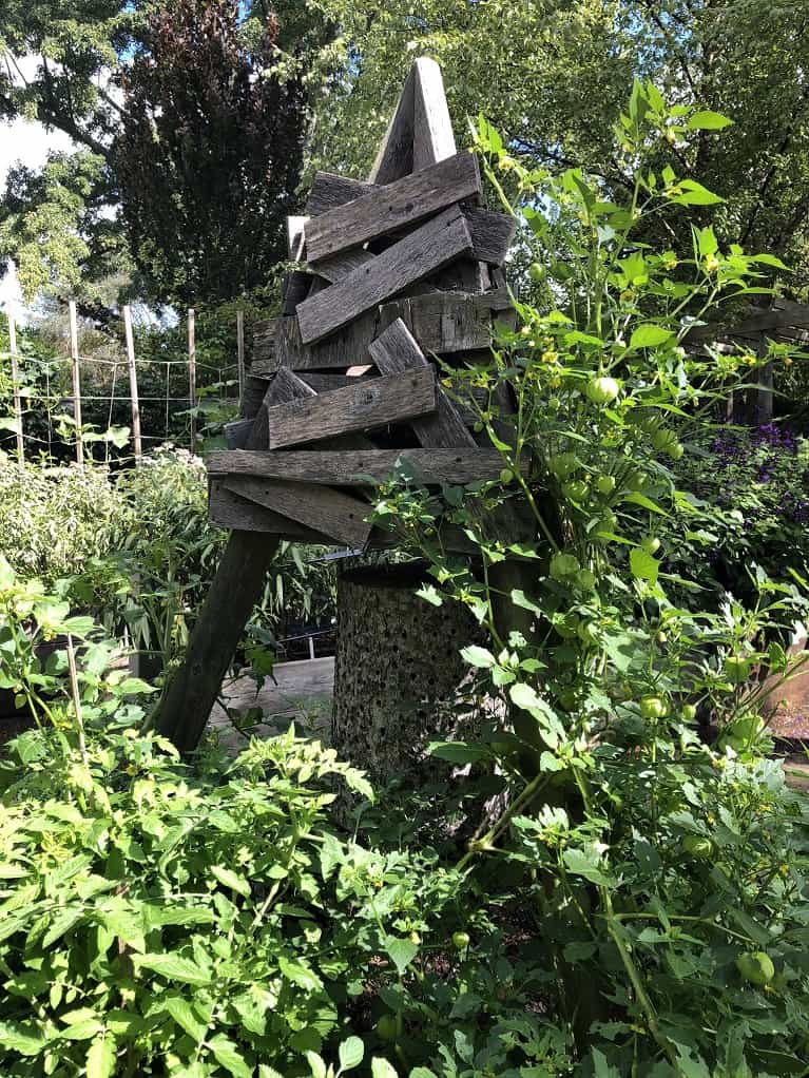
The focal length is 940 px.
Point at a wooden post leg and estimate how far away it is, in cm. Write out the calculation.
Location: (216, 637)
Edge pixels: (173, 740), (258, 532)
Size in the image = √((258 − 173)² + (740 − 532)²) = 225 px
Physical size ≈ 58.7 cm
Depth = focal length × physical size ÷ size in the image = 940 × 58.7 ÷ 225 = 245.2 cm
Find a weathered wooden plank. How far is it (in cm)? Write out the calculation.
Location: (361, 464)
Edge pixels: (207, 464), (528, 464)
Size in the image = 528 − 207 = 321 px
Physical size ≈ 71.9 cm
Depth = focal length × physical size ÷ size in the image = 940 × 71.9 ÷ 321 = 210.5 cm
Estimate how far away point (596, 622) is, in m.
1.69
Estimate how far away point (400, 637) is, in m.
2.35
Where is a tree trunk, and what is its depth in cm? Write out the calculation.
Location: (399, 674)
Edge pixels: (395, 566), (403, 780)
Size in the image = √((403 − 395)² + (780 − 566)²) = 214 px
Physical size ≈ 53.4 cm
Depth = focal length × physical size ÷ size in the image = 940 × 53.4 ÷ 214 = 234.6 cm
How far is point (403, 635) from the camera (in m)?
2.35
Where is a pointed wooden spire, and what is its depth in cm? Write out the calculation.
Location: (417, 127)
Edge pixels: (391, 183), (437, 63)
Size in the image = √((437 − 391)² + (183 − 63)²) = 129 px
Physical size ≈ 30.5 cm
Depth = focal length × physical size ÷ size in the image = 940 × 30.5 ÷ 129 = 222.2 cm
